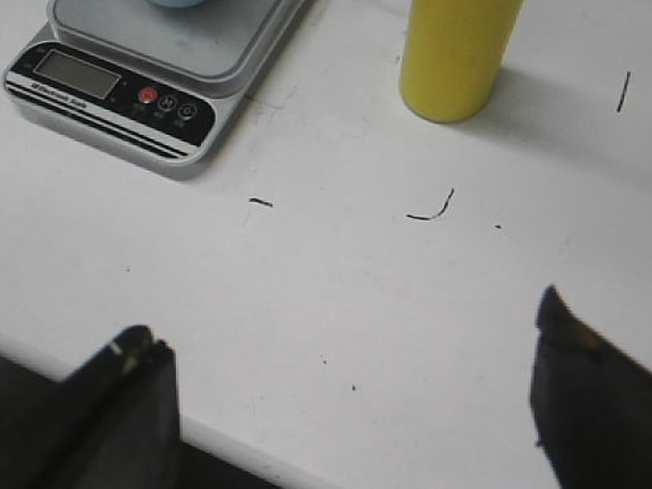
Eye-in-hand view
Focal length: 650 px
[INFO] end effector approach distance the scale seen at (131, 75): 32.4 centimetres.
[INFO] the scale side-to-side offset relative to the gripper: Left by 13.9 centimetres.
